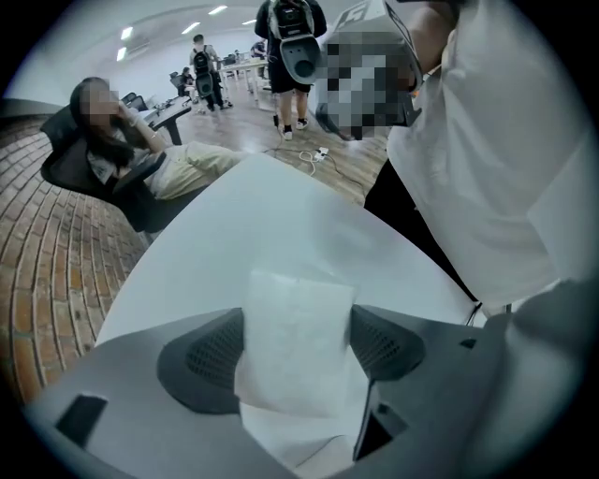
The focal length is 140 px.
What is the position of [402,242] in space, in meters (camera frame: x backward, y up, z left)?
(-0.174, -0.003, -0.149)

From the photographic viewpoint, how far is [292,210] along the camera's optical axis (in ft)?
0.609

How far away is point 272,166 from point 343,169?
1426 mm

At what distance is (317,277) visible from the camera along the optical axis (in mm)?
152

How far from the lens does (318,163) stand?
1.401 meters

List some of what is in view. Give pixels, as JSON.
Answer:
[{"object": "flat white packet", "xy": [298, 327]}]

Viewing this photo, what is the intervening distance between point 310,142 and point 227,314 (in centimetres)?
193.9

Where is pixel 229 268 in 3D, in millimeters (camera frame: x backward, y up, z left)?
(-152, -33, 78)

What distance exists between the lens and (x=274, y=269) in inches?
6.06

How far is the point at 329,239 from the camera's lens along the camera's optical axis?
0.171 meters

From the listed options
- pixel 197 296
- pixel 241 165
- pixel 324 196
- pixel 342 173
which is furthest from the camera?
pixel 342 173

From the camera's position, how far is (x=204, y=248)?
0.160 meters

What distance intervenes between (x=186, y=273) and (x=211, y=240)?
0.052 metres

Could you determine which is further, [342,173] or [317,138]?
[317,138]

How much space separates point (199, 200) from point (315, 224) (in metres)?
0.180

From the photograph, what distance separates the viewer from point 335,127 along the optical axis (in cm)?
9.2

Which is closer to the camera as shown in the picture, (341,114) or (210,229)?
(341,114)

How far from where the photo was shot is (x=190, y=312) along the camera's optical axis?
0.426 ft
